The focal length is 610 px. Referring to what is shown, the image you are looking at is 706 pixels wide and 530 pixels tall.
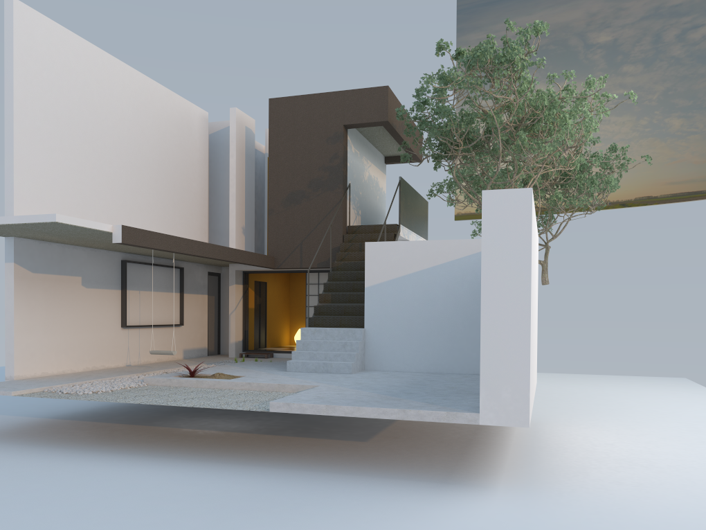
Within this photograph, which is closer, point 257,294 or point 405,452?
point 405,452

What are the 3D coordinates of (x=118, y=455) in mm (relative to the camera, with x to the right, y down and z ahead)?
(-2862, 2318, 7277)

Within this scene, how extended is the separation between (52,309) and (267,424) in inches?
159

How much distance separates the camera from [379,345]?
10570mm

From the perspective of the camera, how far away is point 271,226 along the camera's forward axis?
13722mm

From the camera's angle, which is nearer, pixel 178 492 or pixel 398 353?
pixel 178 492

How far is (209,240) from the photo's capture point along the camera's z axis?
50.8 feet

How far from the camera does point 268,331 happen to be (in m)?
15.9

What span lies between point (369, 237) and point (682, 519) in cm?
876

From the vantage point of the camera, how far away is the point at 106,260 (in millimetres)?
11328

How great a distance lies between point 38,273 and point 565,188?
1446cm

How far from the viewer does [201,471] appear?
6.56m

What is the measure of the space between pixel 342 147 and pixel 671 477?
917cm

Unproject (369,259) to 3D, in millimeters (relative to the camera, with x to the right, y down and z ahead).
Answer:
(297, -92, 10738)

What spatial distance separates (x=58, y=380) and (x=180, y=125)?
6.67 meters

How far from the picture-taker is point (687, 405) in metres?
11.7

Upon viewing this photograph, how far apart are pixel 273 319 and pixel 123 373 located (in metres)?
6.18

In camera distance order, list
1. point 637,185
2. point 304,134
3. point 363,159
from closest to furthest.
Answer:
point 304,134 → point 363,159 → point 637,185

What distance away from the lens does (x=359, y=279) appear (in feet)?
39.4

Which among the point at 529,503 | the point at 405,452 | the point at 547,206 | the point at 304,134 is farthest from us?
the point at 547,206

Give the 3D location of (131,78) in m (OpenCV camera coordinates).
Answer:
(-4.30, -3.60, 12.28)

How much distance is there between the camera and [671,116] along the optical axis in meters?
21.0

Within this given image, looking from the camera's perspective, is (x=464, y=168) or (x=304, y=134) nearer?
(x=304, y=134)
